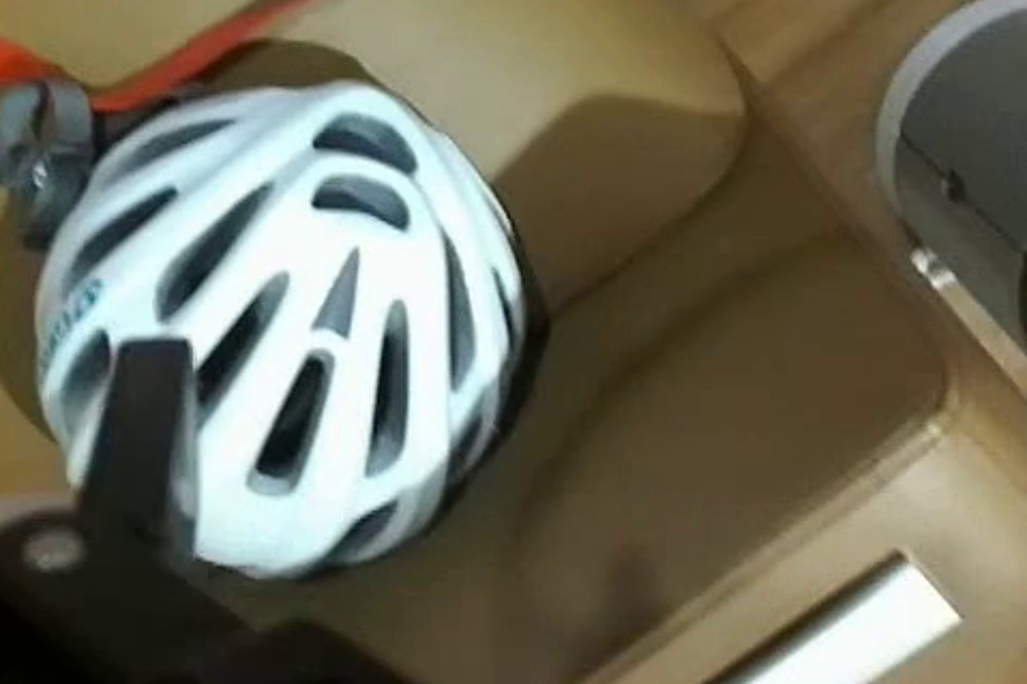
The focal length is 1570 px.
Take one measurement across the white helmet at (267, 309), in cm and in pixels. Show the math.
Actual span ≈ 20.2 cm
Endpoints: (84, 198), (489, 444)
Span in the image = √((489 − 84)² + (444 − 198)²) = 474 px
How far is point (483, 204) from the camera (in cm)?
66.4
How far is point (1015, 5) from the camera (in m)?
1.161
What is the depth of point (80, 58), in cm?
68.6
